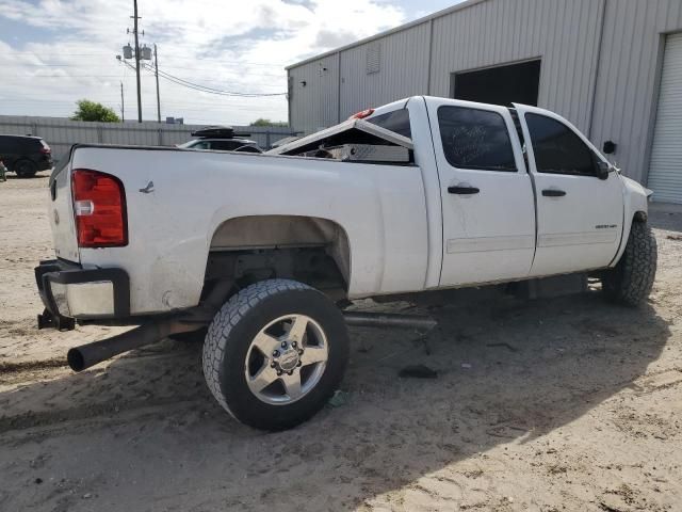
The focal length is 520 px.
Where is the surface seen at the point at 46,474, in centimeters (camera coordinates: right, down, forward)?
(-145, 107, 254)

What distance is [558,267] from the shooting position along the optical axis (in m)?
4.29

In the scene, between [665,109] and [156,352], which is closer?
[156,352]

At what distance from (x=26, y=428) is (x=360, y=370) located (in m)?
2.15

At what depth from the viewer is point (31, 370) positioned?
3.74 meters

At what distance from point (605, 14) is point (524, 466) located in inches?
561

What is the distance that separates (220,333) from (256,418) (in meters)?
0.51

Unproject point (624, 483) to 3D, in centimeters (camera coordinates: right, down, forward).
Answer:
(136, 109, 248)

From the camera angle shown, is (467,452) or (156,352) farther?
(156,352)

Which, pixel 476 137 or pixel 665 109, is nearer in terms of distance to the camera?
pixel 476 137

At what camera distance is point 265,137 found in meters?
34.6

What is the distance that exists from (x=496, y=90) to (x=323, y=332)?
20432 millimetres

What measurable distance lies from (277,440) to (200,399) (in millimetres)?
761

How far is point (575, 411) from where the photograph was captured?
3.21 meters

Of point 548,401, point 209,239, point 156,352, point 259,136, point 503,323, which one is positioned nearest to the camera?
point 209,239

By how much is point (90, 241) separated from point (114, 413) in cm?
124

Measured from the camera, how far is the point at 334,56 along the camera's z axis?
27094 mm

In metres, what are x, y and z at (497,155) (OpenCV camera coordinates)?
(1.19, -0.77, 3.94)

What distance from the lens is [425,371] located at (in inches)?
149

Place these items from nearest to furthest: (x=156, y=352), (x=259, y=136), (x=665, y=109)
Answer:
(x=156, y=352) < (x=665, y=109) < (x=259, y=136)

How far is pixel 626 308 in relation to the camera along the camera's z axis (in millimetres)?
5188

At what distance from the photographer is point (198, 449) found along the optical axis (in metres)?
2.77

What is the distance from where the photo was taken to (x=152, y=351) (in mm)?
4172
